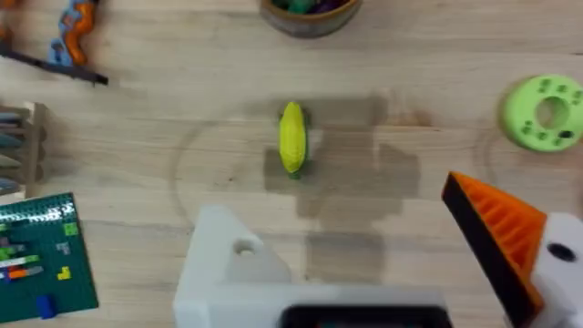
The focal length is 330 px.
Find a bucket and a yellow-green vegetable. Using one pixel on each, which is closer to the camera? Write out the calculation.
Bucket: pixel (310, 18), depth ≈ 31.8 cm
Yellow-green vegetable: pixel (291, 137), depth ≈ 39.2 cm
Compare the depths: 31.8 < 39.2
Answer: bucket
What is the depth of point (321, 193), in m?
0.426
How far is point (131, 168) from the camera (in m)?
0.438
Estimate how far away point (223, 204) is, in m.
0.434
